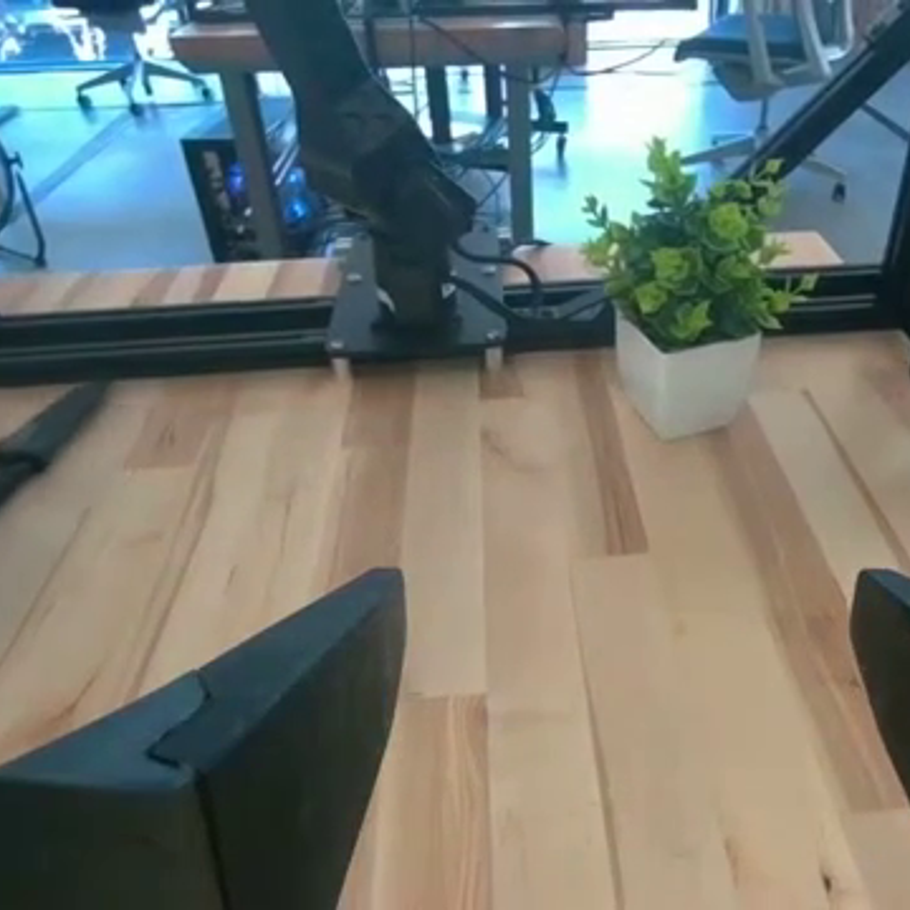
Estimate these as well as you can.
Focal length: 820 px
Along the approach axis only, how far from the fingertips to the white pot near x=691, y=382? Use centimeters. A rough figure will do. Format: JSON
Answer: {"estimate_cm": 36}
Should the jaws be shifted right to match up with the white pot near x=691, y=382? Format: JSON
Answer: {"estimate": true}
